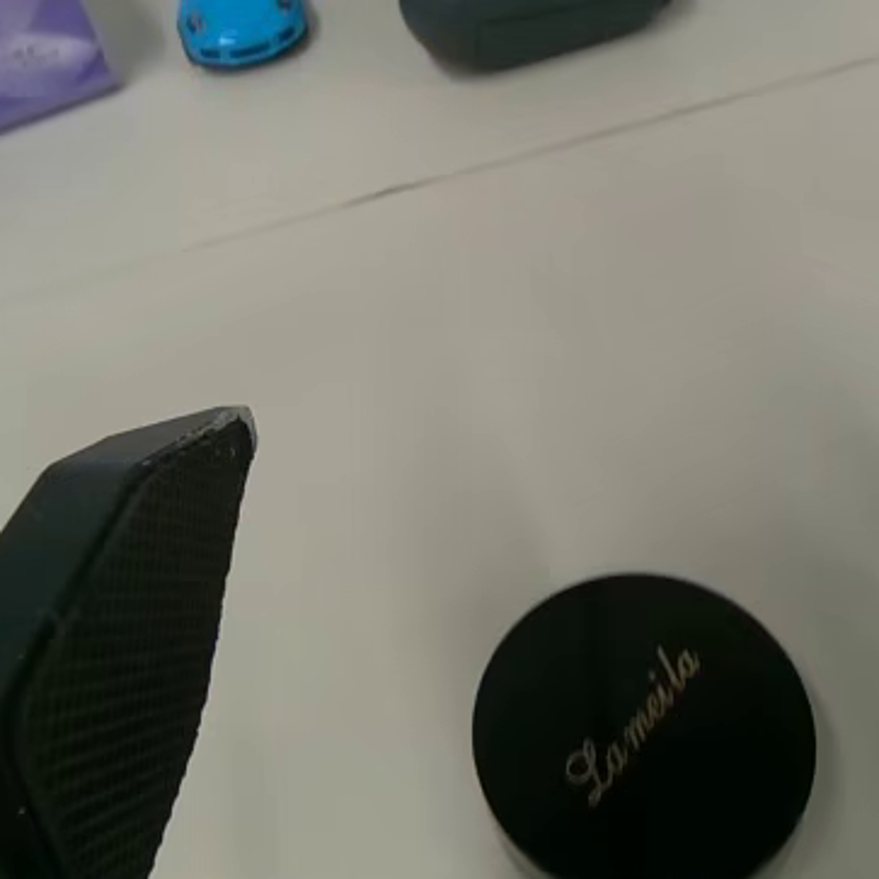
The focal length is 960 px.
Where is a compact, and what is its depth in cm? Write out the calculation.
Pixel: (645, 720)
Edges: (520, 622), (761, 864)
Span in pixels = sqrt((761 - 520)^2 + (864 - 622)^2) = 342 px
True span: about 4.7 cm
Distance from the camera = focal length * true span / span in pixels = 960 * 4.7 / 342 = 13.2 cm
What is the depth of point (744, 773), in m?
0.134
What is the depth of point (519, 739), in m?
0.139
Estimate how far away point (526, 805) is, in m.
0.133
